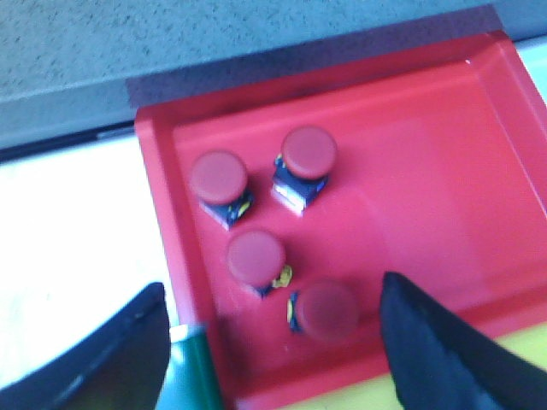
Prompt: How much depth separates point column 15, row 388 from point column 149, row 218, in centimeters?
Response: 27.3

Prompt: Find the distance between point column 536, row 373 and the camera. Measure in centimeters.
Response: 6.8

Prompt: What depth does the camera see point column 256, row 212 at, in centimeters?
Response: 34.4

Prompt: What's the camera depth reading for point column 470, row 301, in centimeters?
Response: 33.0

